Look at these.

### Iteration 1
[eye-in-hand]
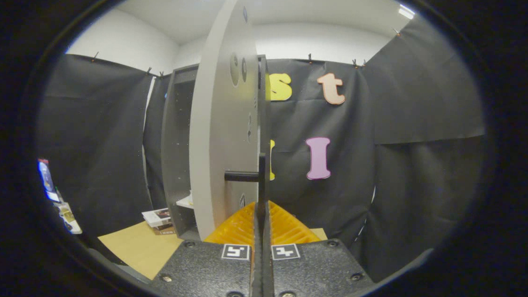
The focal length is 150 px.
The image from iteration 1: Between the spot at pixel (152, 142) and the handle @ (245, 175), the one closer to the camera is the handle @ (245, 175).
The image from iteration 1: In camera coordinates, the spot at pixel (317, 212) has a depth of 89 cm.

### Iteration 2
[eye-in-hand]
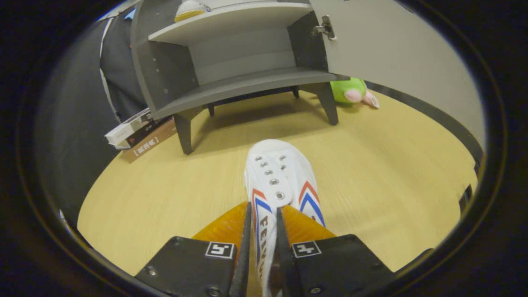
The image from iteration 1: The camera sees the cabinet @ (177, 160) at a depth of 56 cm.
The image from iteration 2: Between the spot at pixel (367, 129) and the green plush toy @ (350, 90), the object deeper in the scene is the green plush toy @ (350, 90).

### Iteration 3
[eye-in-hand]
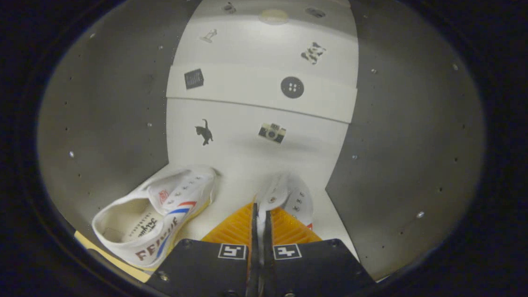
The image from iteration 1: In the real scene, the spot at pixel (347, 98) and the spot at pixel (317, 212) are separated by 89 cm, point to point.
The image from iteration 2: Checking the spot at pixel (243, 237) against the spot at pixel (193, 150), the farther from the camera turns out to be the spot at pixel (193, 150).
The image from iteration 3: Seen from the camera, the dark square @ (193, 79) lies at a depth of 22 cm.
